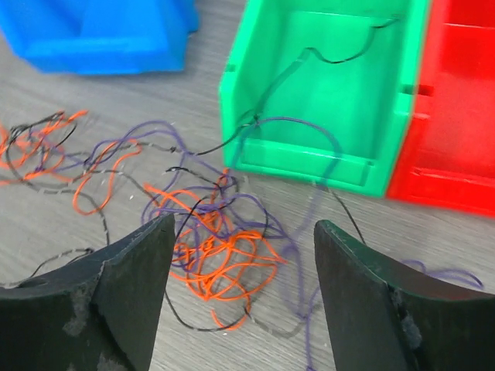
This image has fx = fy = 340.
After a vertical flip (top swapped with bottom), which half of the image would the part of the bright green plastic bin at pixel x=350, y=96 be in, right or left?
right
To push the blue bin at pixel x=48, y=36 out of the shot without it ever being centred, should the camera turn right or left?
right
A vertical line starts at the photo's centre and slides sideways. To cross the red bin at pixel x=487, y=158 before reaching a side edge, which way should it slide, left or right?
right
